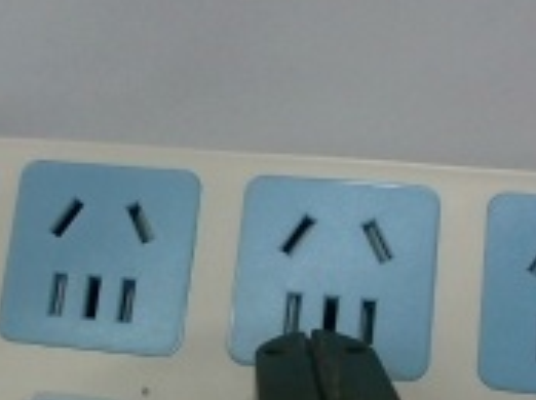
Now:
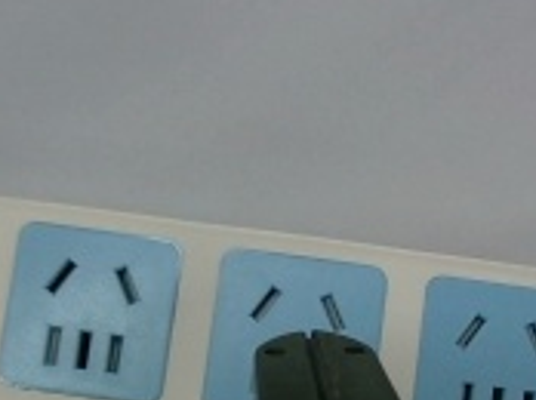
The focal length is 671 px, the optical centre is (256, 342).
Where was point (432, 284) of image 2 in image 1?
[495, 204]
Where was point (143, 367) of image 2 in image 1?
[159, 314]
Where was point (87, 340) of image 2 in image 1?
[96, 286]
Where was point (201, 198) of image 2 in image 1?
[228, 150]
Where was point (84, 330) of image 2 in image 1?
[93, 276]
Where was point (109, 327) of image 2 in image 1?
[120, 271]
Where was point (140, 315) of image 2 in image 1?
[154, 256]
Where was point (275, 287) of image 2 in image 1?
[309, 217]
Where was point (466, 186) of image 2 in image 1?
[527, 119]
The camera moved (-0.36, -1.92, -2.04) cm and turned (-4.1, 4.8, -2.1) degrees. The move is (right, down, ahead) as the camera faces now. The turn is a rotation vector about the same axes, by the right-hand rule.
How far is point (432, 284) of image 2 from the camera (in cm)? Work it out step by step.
Match in image 1: (495, 204)
Lens distortion: small
Corrected for the turn = (495, 204) rotated by (4.1, -4.8, 2.1) degrees = (442, 165)
Disparity in y = 165 - 284 = -119 px
Pixels from centre = 165 - 342 = -177 px
Depth = (focal length × move down - pixels from centre × move ahead) / disparity = (671 × (-1.92) - (-177) × (-2.04)) / (-119) = (-1288.32 - 361.08) / (-119) = -1649.4 / (-119) = 13.9 cm
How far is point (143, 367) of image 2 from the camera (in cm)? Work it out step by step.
Match in image 1: (159, 314)
Lens distortion: small
Corrected for the turn = (159, 314) rotated by (4.1, -4.8, 2.1) degrees = (102, 260)
Disparity in y = 260 - 367 = -107 px
Pixels from centre = 260 - 342 = -82 px
Depth = (focal length × move down - pixels from centre × move ahead) / disparity = (671 × (-1.92) - (-82) × (-2.04)) / (-107) = (-1288.32 - 167.28) / (-107) = -1455.6 / (-107) = 13.6 cm
